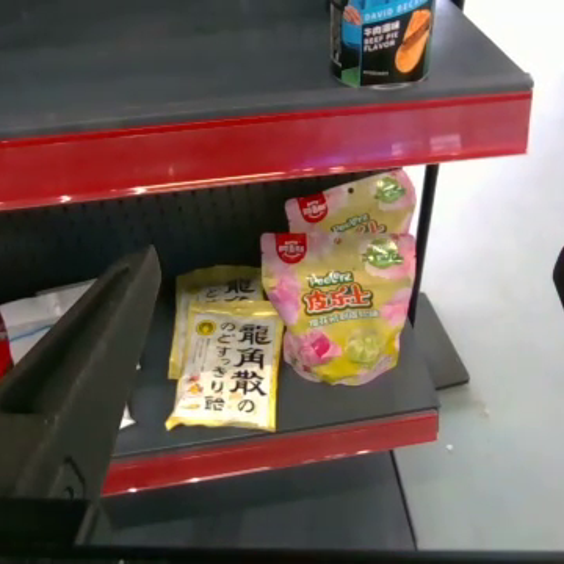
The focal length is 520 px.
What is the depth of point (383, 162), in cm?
34.0
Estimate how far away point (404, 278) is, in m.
0.58
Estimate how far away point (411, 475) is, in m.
1.12
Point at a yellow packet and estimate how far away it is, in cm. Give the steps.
Pixel: (227, 384)
Edges: (183, 363), (277, 370)
Apparent span = sqrt((277 - 183)^2 + (370 - 363)^2) = 94 px
Actual span ≈ 12.2 cm
Distance = focal length * actual span / apparent span = 520 * 12.2 / 94 = 67.5 cm
